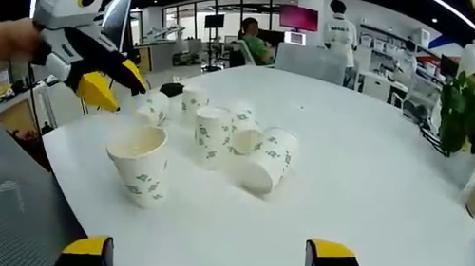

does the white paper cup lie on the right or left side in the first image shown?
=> Left
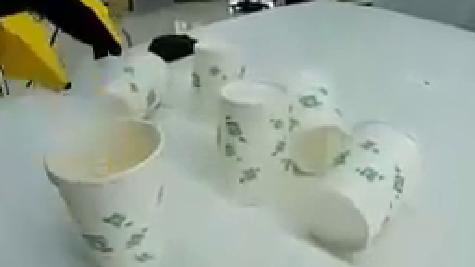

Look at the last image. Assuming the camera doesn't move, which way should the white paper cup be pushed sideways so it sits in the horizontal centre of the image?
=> Right
